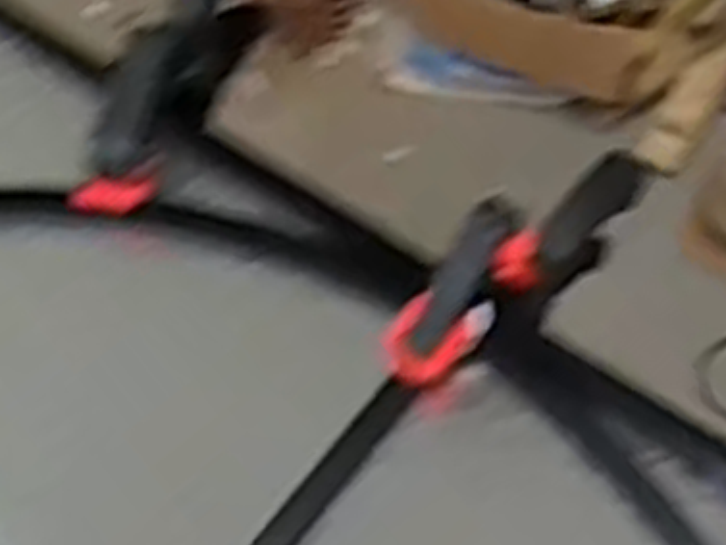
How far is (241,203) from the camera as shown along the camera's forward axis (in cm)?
69.9

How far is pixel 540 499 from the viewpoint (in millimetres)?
618

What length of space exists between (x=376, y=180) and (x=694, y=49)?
42.1 centimetres

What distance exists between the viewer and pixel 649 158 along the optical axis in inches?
64.25

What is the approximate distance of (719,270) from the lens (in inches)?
62.08

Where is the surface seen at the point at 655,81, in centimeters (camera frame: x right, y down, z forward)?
(34.9, -22.7, 162.5)

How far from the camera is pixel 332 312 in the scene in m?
0.664

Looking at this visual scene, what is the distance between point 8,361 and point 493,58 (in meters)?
1.108

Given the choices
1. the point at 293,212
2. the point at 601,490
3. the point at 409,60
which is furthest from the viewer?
the point at 409,60

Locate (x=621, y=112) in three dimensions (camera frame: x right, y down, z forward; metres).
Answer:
(0.305, -0.189, 1.615)

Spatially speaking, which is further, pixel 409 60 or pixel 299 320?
pixel 409 60

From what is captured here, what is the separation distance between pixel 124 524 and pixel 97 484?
0.076 feet

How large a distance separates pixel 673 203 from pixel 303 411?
1.021m

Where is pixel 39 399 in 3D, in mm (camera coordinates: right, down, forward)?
(-149, 58, 662)

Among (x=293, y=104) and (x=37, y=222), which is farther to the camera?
(x=293, y=104)

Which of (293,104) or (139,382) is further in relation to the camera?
(293,104)

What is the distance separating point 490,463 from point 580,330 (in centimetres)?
85.6

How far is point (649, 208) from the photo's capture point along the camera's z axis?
5.160ft

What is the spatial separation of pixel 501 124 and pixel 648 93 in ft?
0.588

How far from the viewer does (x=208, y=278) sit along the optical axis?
26.64 inches

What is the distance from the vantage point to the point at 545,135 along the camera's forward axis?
1636 mm

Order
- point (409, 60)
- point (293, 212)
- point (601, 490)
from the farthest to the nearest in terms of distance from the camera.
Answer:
point (409, 60), point (293, 212), point (601, 490)

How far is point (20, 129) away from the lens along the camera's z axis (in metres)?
0.739
